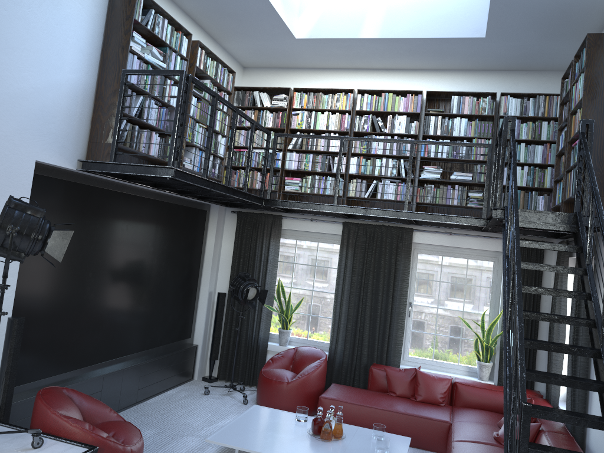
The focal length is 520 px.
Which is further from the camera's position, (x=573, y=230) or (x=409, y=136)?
(x=409, y=136)

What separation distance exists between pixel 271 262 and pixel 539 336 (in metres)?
3.51

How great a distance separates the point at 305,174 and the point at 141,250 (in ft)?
8.35

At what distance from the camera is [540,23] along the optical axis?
5367 mm

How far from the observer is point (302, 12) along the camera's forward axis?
6.48 m

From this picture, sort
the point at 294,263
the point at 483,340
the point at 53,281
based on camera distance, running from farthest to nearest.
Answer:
the point at 294,263, the point at 483,340, the point at 53,281

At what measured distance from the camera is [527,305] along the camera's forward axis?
246 inches

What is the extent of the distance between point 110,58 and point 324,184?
321cm

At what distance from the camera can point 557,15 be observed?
515 centimetres

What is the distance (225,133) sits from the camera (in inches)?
266

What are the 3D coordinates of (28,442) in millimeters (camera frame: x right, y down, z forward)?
(-1781, 1538, 3398)

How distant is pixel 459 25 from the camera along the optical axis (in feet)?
19.4

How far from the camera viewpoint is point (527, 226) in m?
4.41

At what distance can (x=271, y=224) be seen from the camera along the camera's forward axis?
7.30 meters

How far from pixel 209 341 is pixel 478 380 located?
3.65 m

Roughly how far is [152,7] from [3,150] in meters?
2.12

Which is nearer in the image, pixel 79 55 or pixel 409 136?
pixel 79 55

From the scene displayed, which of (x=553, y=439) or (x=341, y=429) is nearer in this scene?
(x=553, y=439)

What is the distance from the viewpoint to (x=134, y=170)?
4462mm

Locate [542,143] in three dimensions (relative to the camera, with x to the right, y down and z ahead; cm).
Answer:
(294, -76, 640)

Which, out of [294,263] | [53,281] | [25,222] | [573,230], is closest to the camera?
[25,222]

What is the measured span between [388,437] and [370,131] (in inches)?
149

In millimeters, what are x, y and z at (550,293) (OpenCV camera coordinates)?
(1811, 642, 3817)
